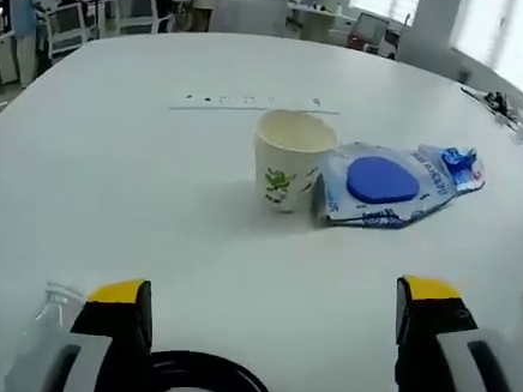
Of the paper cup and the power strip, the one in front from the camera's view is the paper cup.
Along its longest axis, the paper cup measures 0.087 m.
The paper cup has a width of 0.060 m.
